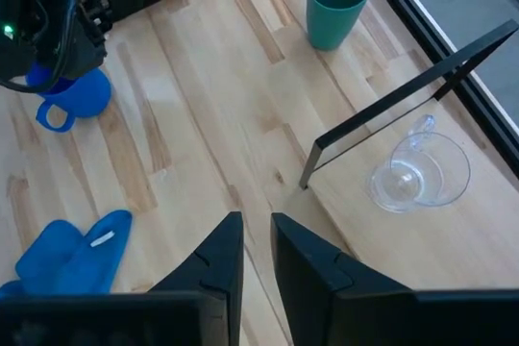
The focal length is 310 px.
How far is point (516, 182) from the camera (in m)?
0.40
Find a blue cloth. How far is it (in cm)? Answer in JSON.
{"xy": [63, 267], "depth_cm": 42.0}
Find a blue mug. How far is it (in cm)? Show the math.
Pixel: (80, 95)
Edge pixels: (36, 118), (108, 81)
Apparent size = √((108 − 36)² + (118 − 81)²) = 81 px
True size ≈ 11.5 cm
Depth = focal length × true size / apparent size = 310 × 11.5 / 81 = 44.0 cm
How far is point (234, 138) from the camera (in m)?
0.46
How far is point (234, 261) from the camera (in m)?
0.07
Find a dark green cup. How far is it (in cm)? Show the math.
Pixel: (333, 14)
Edge pixels: (307, 25), (353, 25)
Apparent size = 353 − 307 = 46 px
True size ≈ 6.2 cm
Depth = focal length × true size / apparent size = 310 × 6.2 / 46 = 41.8 cm
